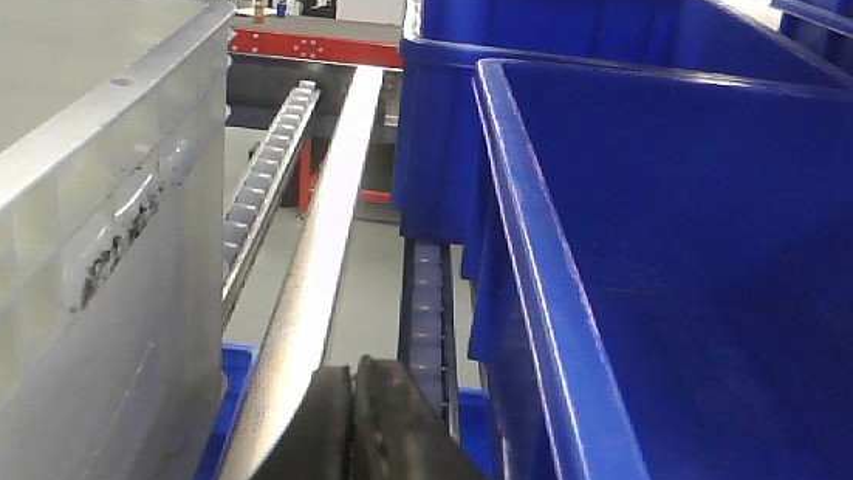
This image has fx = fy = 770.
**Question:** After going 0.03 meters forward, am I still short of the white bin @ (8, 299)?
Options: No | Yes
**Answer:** Yes

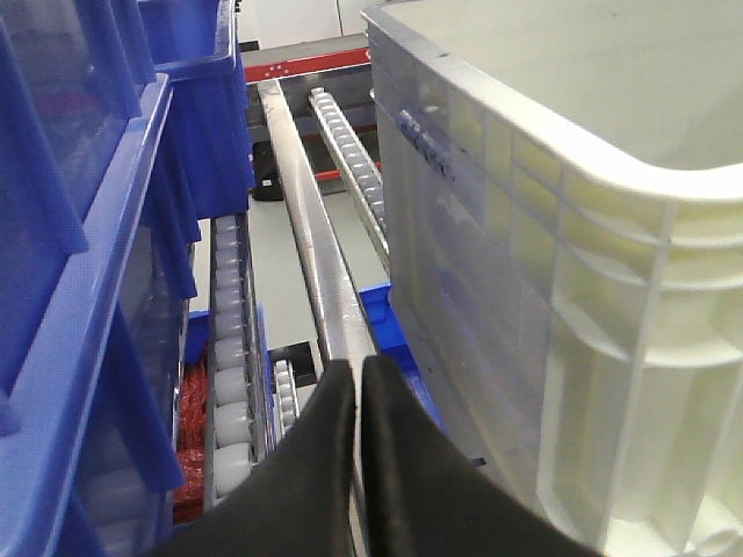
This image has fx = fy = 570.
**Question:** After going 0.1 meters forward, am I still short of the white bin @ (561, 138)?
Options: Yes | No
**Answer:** No

